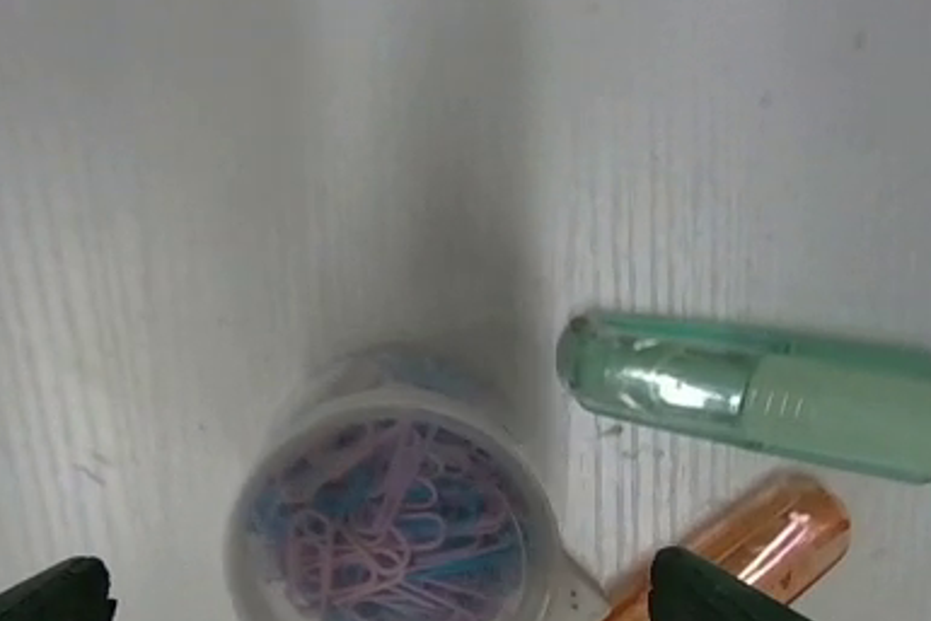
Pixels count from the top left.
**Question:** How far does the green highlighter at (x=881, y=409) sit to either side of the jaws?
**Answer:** Right: 0.104 m.

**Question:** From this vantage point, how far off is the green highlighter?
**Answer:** 0.199 m.

